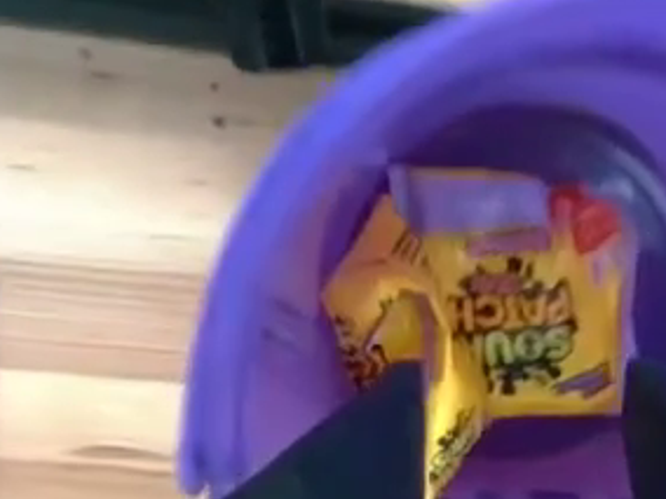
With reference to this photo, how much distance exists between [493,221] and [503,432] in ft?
0.215

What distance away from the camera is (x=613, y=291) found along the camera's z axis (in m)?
0.206

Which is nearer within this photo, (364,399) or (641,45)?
(364,399)

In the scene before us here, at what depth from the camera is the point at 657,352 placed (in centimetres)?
22.7

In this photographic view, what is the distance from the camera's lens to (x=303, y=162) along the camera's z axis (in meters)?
0.115

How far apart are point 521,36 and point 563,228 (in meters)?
0.102

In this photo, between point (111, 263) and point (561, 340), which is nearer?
point (561, 340)

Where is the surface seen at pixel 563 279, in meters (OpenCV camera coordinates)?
(0.065, 0.009, 0.207)

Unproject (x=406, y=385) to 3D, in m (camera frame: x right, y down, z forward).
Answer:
(0.010, 0.017, 0.095)

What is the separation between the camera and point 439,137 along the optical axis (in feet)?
0.719

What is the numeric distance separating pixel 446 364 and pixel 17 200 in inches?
5.11

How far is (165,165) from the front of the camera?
0.754ft

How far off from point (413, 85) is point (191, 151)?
12.3 cm

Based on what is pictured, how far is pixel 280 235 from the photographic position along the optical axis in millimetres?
118

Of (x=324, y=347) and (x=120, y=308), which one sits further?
(x=120, y=308)

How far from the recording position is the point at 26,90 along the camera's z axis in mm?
228

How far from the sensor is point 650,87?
16.6 cm
